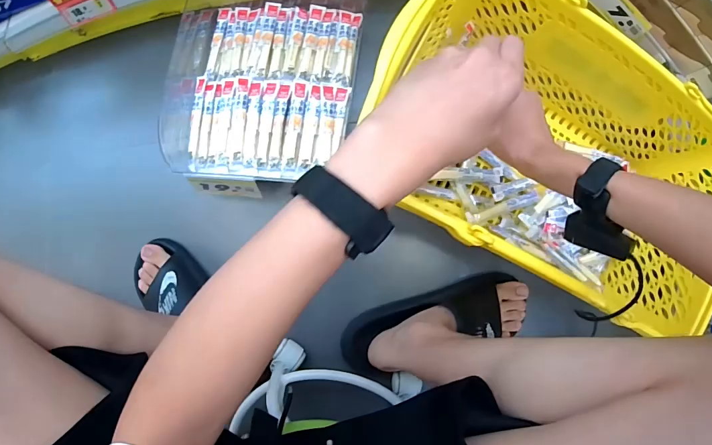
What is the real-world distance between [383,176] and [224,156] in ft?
1.26

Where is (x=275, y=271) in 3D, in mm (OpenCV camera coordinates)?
(-46, 28, 235)

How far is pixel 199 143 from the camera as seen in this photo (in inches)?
22.13

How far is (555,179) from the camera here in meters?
0.33

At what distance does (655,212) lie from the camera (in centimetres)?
25.4

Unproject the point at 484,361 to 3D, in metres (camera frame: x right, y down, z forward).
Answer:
(0.124, 0.132, 0.368)

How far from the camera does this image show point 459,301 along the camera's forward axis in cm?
55.1

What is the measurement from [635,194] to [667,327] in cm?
25.6

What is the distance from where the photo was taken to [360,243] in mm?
237

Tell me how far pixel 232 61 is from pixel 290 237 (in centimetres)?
43.3

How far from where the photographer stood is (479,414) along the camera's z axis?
12.48 inches

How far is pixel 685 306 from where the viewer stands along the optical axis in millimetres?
385

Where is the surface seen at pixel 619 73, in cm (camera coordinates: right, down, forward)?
(32.5, -20.0, 41.9)

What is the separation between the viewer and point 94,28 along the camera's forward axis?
1.953 feet

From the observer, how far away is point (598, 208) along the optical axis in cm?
29.8

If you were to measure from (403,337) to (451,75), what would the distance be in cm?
35.5
